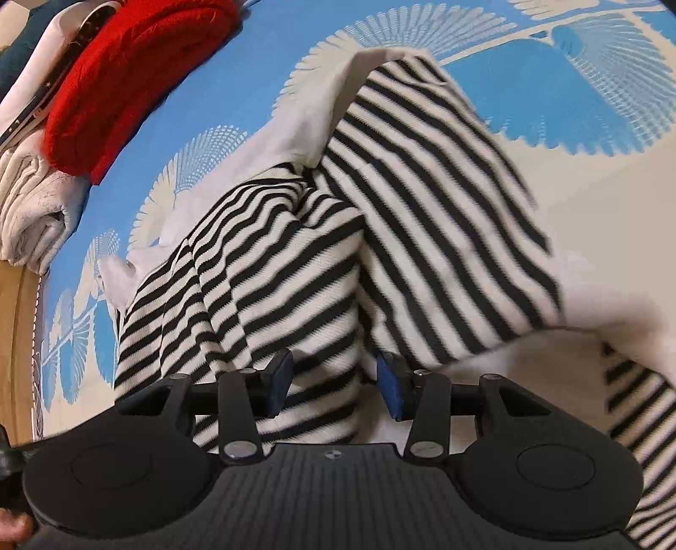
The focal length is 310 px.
Prompt: Between the point at <409, 400> and the point at <328, 396>, what's closest to the camera?
Response: The nearer one is the point at <409, 400>.

Prompt: Give an estimate of the distance between the point at <316, 290> and the point at <148, 100>.
Response: Close to 71.5 cm.

Prompt: How far is the point at <316, 290> from me, looking through this camera?
Response: It's 16.3 cm away.

Prompt: Which sits in front relative to the camera, the point at <148, 100> or the point at <599, 237>?
Response: The point at <599, 237> is in front.

Prompt: closer one? the point at <258, 113> / the point at <509, 225>
Response: The point at <509, 225>.

